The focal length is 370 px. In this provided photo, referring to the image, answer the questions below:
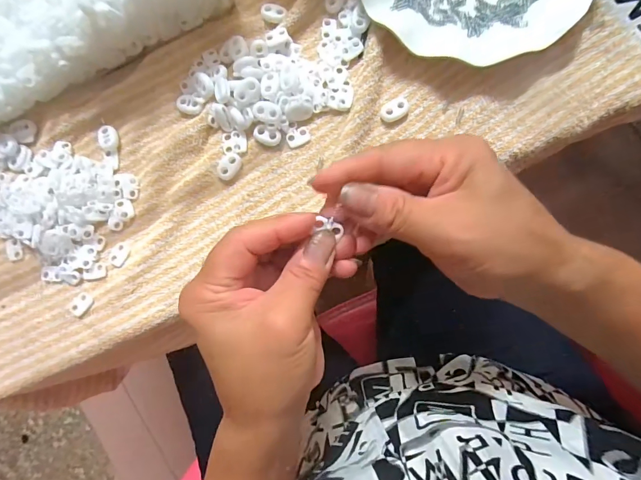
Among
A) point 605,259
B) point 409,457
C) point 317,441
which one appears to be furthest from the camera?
point 317,441

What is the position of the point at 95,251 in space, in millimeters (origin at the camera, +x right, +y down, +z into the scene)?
(-181, 9, 290)

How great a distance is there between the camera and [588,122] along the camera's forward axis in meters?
0.284

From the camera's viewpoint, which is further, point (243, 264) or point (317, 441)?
point (317, 441)

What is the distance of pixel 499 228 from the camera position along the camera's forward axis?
0.517ft

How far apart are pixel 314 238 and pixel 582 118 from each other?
9.43 inches

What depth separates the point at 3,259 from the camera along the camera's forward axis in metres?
0.299

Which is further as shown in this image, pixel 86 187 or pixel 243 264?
pixel 86 187

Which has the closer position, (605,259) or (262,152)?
(605,259)

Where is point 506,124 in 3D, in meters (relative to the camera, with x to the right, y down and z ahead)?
(0.143, -0.090, 0.285)

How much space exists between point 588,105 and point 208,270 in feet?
0.995

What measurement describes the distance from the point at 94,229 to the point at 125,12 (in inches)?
6.41

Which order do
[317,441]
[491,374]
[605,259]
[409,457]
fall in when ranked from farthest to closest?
[317,441] → [491,374] → [409,457] → [605,259]

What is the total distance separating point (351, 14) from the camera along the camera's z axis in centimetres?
29.1

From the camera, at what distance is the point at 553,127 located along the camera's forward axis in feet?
0.925

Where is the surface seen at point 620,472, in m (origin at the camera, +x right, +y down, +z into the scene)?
(0.136, 0.106, 0.172)

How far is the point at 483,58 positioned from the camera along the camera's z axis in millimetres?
273

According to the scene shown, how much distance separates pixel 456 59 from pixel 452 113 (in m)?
0.039

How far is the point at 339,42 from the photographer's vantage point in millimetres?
294

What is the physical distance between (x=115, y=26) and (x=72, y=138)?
102 mm

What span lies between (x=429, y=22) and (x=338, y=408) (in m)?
0.320

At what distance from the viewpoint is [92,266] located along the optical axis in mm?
289

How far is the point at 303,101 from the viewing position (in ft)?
0.921
